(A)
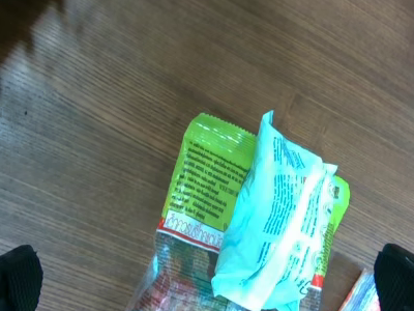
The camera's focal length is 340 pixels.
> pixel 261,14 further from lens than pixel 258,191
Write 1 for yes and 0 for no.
1
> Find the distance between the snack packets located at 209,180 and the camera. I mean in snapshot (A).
Around 22.7 centimetres
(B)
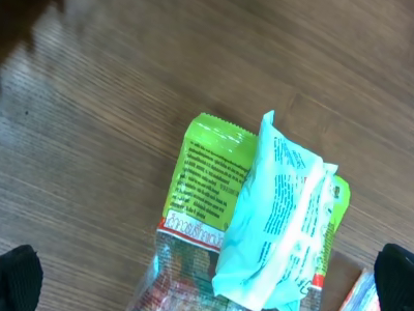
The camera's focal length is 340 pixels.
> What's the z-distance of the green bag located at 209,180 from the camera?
Around 22.7 centimetres
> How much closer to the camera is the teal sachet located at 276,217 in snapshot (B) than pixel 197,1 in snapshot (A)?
6.4 centimetres
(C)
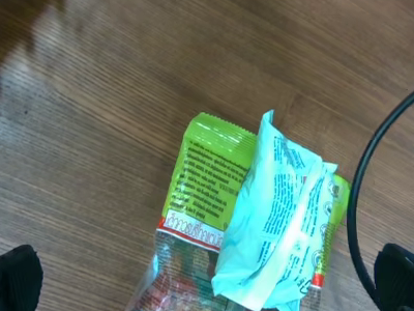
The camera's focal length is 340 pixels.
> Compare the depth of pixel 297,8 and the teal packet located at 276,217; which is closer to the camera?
The teal packet located at 276,217
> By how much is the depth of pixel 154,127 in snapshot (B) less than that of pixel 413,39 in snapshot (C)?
7.8 centimetres
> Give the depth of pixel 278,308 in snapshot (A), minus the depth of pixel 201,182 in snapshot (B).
-3.0 centimetres
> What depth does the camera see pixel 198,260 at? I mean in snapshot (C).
Around 21.0 centimetres
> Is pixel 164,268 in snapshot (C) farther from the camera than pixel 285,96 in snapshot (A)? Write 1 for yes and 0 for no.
0
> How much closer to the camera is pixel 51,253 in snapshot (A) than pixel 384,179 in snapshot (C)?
7.5 centimetres
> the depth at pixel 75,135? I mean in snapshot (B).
Around 22.8 centimetres
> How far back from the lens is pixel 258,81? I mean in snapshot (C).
Around 26.8 centimetres
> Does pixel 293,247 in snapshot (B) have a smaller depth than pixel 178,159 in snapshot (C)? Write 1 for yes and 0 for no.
1
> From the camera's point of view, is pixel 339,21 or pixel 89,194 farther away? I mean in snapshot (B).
Pixel 339,21
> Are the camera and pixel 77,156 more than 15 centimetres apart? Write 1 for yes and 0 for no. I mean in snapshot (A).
1
